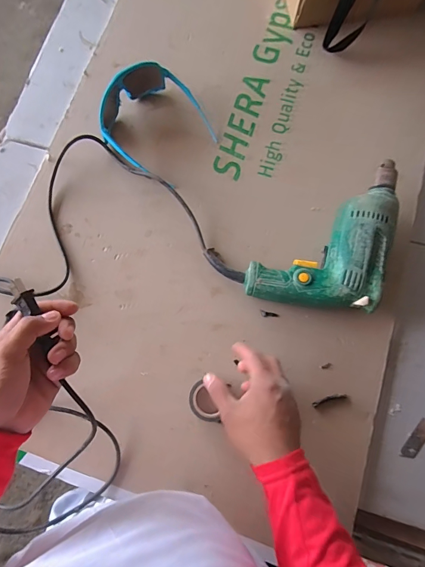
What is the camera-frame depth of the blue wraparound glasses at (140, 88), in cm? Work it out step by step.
Edge pixels: (103, 139), (196, 99)
Real span across the line of sight ≈ 15.0 cm
Span in the image = sqrt((196 - 103)^2 + (139 - 99)^2) = 101 px
Focal length ≈ 370 px
Depth = focal length * real span / span in the image = 370 * 15.0 / 101 = 55.0 cm
